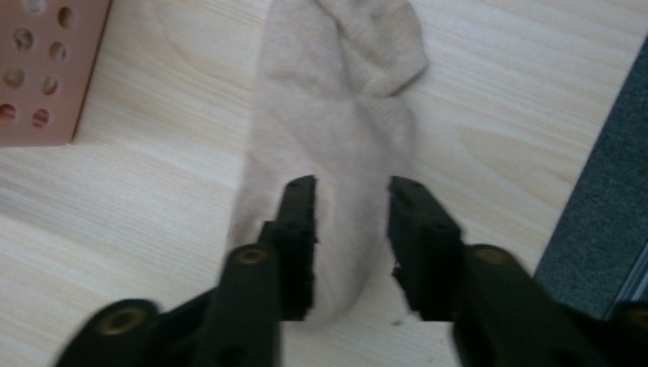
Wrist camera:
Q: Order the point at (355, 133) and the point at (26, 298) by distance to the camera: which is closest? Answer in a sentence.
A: That's the point at (355, 133).
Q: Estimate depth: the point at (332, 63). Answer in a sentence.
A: It's 0.150 m away.
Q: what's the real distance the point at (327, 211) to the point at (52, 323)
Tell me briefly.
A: Close to 0.165 m.
